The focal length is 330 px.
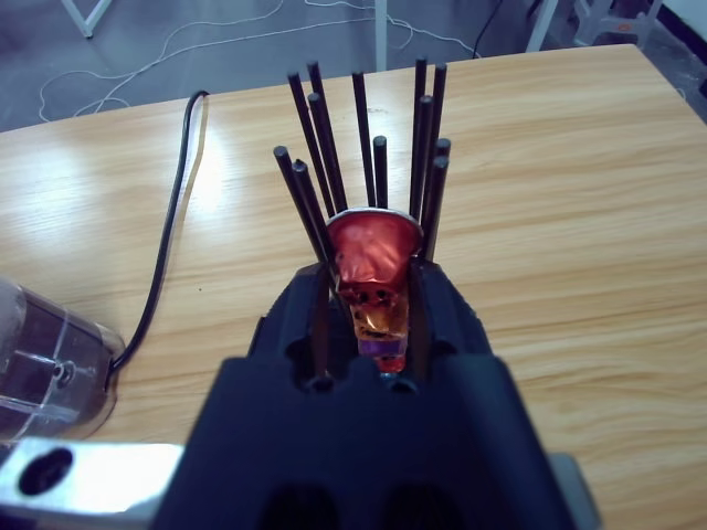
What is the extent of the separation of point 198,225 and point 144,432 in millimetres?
190

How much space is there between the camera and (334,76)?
171.0cm

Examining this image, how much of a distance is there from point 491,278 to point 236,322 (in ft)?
0.730

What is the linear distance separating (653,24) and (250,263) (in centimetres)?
224.6

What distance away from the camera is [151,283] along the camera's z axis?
303 mm

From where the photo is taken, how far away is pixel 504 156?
35.2 centimetres

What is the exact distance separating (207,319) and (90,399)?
3.75 inches

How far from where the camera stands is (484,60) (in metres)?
0.435

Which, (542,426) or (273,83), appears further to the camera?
(273,83)

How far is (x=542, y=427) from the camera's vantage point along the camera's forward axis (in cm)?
23.1

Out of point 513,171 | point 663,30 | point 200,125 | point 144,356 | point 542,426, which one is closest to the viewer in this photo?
point 542,426

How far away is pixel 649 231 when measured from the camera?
0.300 metres

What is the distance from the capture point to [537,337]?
26.0cm

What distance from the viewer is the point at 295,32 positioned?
6.352 feet

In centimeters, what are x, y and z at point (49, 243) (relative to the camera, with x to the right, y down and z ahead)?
(-32.3, -3.9, 33.1)

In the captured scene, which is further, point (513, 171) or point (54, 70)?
point (54, 70)

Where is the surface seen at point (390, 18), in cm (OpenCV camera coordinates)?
(16.2, -154.6, 191.3)

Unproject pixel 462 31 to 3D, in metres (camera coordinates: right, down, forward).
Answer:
(0.554, -1.393, 1.814)

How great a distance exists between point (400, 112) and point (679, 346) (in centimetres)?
35.6

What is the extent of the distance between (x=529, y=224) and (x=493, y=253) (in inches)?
1.96

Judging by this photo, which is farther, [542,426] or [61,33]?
[61,33]

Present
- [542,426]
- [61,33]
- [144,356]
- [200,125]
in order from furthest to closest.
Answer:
[61,33] → [200,125] → [144,356] → [542,426]

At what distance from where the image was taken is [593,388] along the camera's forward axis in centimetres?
24.1
